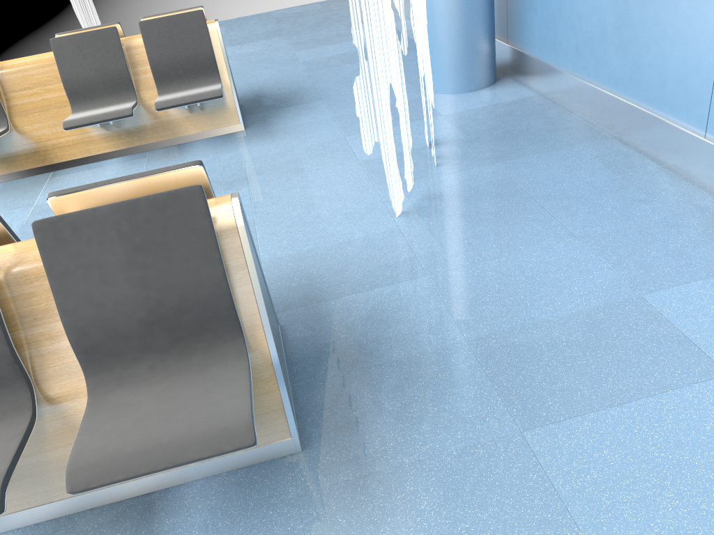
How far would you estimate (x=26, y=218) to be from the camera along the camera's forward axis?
4084mm

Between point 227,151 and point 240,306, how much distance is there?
2.88 metres

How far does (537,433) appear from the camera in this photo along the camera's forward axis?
1.98 m

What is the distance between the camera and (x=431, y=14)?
184 inches

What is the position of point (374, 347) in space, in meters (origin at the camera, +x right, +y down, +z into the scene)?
(0.07, 0.32, 2.45)

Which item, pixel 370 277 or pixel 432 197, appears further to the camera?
pixel 432 197

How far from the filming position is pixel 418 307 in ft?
8.63

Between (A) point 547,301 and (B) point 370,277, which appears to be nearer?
(A) point 547,301

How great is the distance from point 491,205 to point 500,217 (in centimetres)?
15

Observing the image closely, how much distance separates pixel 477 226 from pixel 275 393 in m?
1.55

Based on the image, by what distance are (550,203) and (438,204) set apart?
584 mm

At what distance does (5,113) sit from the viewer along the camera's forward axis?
15.2 ft

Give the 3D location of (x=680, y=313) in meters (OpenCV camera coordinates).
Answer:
(1.23, 0.18, 2.36)

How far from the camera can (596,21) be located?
374cm

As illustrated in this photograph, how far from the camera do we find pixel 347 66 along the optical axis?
611 cm

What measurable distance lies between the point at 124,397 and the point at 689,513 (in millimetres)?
1625

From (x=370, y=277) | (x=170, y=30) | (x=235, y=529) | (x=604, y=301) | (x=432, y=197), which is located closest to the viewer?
(x=235, y=529)

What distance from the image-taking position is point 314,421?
7.11ft

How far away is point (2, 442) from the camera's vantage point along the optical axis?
1746mm

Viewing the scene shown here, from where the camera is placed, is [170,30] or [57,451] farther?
[170,30]

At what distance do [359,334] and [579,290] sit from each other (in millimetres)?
932

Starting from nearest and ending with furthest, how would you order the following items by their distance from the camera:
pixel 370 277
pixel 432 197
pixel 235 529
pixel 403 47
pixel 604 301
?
pixel 235 529 < pixel 604 301 < pixel 370 277 < pixel 403 47 < pixel 432 197

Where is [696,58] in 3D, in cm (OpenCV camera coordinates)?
(164, -101, 299)
